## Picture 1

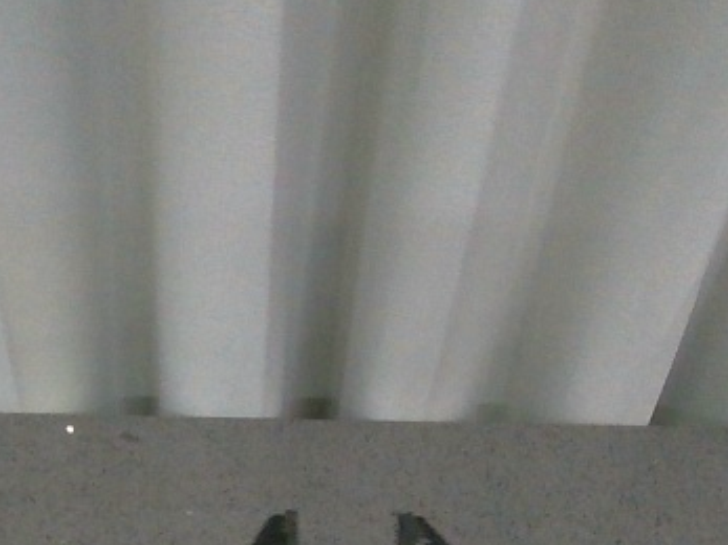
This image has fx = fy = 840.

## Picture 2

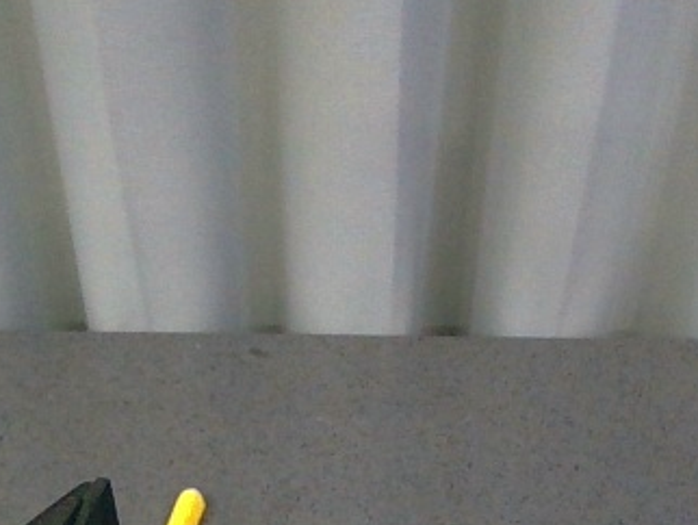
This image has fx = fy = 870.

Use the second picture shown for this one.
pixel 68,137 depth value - 57.8 centimetres
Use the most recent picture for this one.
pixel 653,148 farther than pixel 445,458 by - 8.4 centimetres
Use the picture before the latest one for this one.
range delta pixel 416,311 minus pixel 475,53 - 8.4 centimetres
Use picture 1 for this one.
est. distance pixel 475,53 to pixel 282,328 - 22.2 centimetres
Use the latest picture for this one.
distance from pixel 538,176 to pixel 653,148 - 8.8 centimetres
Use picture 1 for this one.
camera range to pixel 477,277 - 59.0 centimetres
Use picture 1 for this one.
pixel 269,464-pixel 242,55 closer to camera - Pixel 242,55
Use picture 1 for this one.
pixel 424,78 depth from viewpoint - 52.1 centimetres
